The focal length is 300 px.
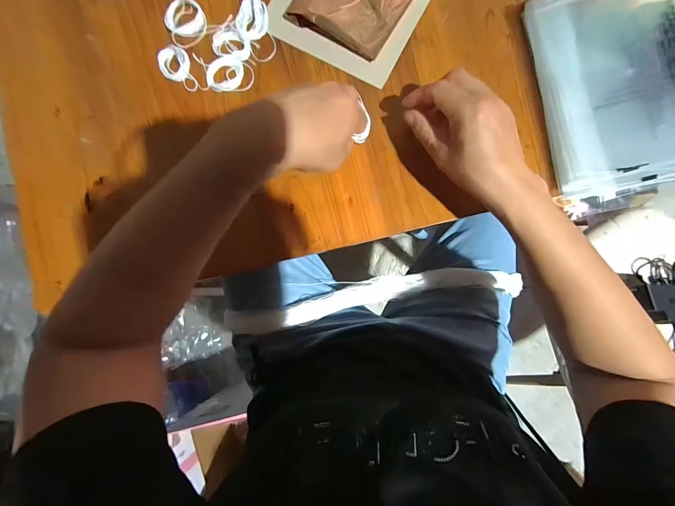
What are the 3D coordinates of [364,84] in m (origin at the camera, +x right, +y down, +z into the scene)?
(0.031, -0.191, 0.342)

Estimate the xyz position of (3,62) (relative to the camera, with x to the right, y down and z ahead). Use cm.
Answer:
(-39.6, -22.5, 35.8)

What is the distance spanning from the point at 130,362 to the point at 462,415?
0.28 m

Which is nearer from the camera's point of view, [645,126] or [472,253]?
[645,126]

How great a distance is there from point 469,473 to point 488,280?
31.4cm

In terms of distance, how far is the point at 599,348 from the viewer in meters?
0.27

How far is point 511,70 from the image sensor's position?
329 mm

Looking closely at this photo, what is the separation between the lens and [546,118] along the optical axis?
0.32 meters

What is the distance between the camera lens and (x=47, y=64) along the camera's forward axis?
1.196 ft

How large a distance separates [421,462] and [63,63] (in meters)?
0.57

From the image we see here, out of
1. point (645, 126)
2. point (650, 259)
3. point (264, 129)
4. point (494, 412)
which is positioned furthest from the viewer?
point (650, 259)

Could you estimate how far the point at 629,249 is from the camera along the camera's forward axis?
555 mm

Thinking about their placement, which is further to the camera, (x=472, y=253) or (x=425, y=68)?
(x=472, y=253)

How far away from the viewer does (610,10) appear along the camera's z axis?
30.4cm

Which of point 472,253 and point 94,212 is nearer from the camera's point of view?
point 94,212

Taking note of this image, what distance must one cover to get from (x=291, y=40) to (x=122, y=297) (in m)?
0.32

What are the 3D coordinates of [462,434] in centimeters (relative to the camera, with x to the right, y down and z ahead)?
(10.1, 14.7, 24.5)

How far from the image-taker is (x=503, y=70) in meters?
0.33

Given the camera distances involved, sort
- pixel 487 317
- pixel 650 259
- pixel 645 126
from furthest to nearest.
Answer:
pixel 650 259
pixel 487 317
pixel 645 126

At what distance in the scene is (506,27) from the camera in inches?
13.03

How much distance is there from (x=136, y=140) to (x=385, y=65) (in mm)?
303

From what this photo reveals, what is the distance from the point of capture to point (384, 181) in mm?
340

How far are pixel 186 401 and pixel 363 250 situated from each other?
818mm
